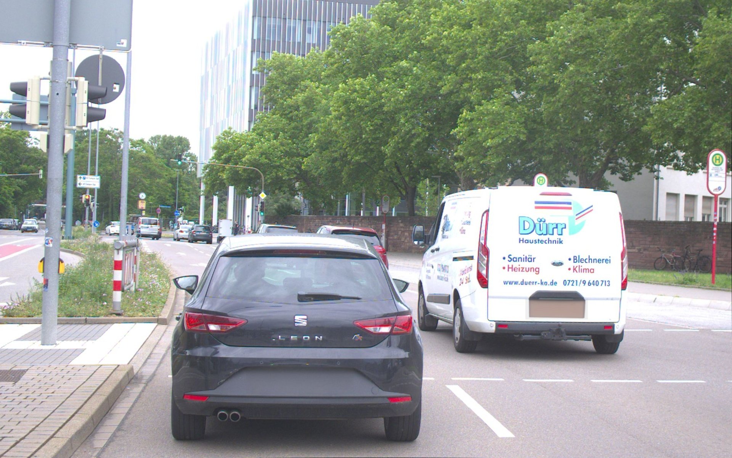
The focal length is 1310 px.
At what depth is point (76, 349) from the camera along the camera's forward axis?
15718mm

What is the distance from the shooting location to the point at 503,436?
986cm

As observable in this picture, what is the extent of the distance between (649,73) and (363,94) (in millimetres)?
19490

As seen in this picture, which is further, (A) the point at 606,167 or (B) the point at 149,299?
(A) the point at 606,167

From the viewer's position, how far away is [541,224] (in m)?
14.4

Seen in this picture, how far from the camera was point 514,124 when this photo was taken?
193 ft

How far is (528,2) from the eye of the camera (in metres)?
70.4

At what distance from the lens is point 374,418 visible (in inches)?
315

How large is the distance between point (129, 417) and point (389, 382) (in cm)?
326

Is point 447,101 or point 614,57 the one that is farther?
point 447,101

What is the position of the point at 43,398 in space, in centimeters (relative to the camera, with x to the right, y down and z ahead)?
(-265, 143, 1079)

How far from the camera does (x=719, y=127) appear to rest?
166ft

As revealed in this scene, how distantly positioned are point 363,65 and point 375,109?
131 inches

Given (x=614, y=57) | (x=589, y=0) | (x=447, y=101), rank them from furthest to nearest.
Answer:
1. (x=447, y=101)
2. (x=589, y=0)
3. (x=614, y=57)

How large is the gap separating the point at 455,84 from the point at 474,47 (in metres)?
2.00

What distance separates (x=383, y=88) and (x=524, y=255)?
182 feet

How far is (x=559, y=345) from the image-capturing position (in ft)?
47.2

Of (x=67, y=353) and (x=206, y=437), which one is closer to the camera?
(x=206, y=437)

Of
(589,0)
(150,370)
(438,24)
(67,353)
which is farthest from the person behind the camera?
(438,24)

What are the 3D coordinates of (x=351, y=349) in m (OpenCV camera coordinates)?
(-0.07, 0.76, 8.00)

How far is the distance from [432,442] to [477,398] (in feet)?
12.2

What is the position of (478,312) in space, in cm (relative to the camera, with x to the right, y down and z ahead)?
(131, 99, 1484)

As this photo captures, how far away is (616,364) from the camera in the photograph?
49.7ft
